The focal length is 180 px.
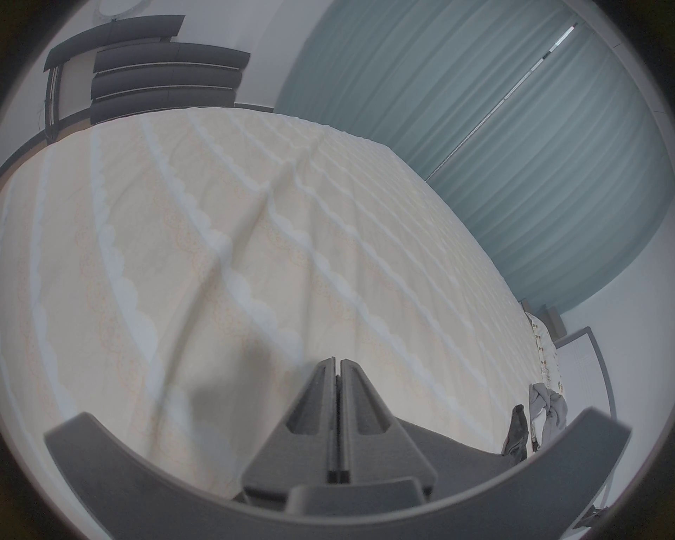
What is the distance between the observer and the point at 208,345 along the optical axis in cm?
9.1

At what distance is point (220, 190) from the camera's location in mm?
157

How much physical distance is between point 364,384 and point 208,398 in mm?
86

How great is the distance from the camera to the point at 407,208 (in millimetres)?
418

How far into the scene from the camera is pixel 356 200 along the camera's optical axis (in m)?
0.291

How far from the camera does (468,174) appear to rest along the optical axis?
3.253 feet

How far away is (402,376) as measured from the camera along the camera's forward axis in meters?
0.151

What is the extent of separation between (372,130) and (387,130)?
0.116 m

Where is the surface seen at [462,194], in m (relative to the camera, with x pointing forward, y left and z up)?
(1.073, -0.898, 0.533)

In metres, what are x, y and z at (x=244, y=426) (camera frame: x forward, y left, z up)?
(0.077, 0.052, -0.089)

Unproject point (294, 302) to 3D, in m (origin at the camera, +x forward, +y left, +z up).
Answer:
(0.137, 0.032, -0.025)

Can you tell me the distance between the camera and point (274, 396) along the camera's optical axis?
0.095m

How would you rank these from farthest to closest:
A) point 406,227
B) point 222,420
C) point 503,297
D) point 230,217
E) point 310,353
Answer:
point 503,297 → point 406,227 → point 230,217 → point 310,353 → point 222,420

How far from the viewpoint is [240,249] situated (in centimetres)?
13.6

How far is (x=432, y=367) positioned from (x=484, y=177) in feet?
4.585

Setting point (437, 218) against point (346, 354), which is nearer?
point (346, 354)

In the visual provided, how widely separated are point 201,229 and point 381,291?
184 millimetres

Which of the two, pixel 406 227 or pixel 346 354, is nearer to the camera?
pixel 346 354

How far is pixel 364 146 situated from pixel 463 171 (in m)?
0.888

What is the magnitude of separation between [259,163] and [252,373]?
9.57 inches

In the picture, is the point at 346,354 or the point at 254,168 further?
the point at 254,168

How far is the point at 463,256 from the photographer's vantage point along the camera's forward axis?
500 millimetres

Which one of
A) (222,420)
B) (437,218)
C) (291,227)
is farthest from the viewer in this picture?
(437,218)
